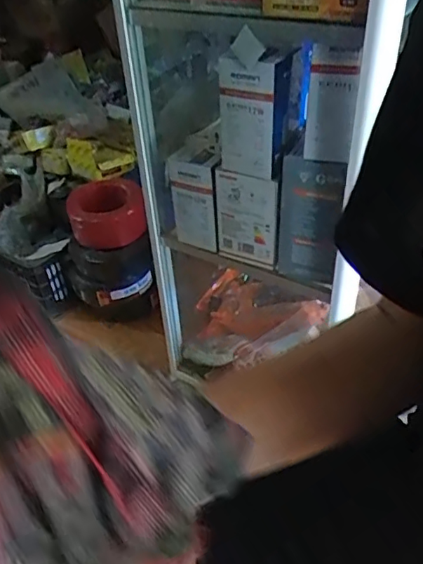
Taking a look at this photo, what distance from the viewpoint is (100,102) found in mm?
1859

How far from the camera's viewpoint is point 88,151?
1578 millimetres

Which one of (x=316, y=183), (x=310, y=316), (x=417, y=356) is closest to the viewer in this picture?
(x=417, y=356)

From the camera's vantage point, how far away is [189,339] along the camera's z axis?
1.241 m

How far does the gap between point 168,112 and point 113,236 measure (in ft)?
1.156

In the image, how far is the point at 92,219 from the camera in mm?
1332

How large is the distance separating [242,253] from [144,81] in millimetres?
306

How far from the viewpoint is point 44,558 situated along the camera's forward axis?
0.219 metres

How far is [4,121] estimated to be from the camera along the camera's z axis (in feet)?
6.768

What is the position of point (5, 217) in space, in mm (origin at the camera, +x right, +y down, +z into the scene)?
(-631, -196, 1624)

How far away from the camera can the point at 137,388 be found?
0.767 feet

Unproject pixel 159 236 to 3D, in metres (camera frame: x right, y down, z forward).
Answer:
(-0.095, -0.084, 0.987)

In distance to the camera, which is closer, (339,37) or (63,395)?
(63,395)

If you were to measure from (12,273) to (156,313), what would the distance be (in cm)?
40.6

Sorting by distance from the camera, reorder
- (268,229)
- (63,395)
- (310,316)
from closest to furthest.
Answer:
(63,395) → (268,229) → (310,316)

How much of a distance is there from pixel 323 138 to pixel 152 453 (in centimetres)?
56.8

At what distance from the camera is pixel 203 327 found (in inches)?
49.28

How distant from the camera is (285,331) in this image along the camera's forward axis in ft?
3.323

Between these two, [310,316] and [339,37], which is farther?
[310,316]

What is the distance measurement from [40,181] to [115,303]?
1.832 feet

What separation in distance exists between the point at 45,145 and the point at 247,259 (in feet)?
3.761

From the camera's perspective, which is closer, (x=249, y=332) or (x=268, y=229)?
(x=268, y=229)

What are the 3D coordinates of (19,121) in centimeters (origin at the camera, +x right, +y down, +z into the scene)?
(-74.2, -62.0, 207.7)
